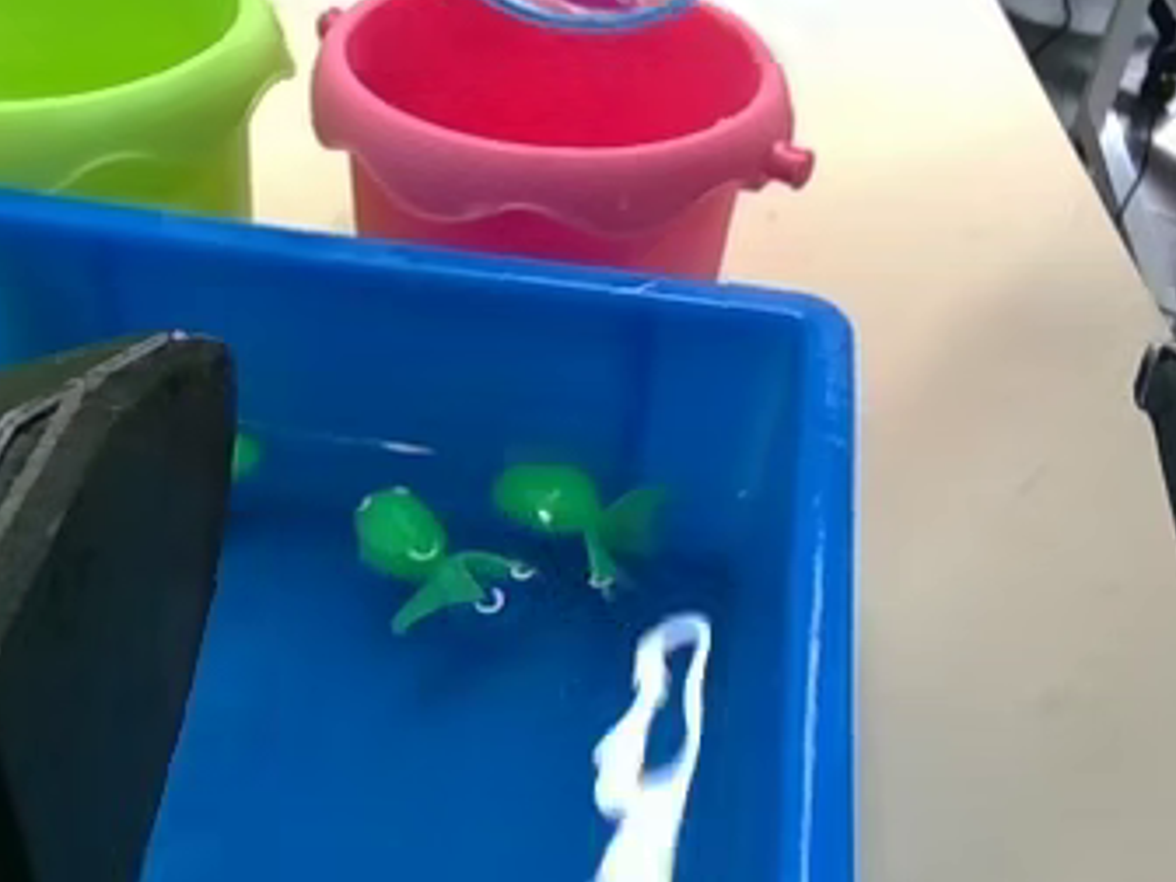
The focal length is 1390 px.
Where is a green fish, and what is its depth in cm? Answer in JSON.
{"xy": [551, 498], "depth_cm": 28.4}
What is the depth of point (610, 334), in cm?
26.8
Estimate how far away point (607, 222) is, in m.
0.287
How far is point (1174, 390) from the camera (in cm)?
9.4
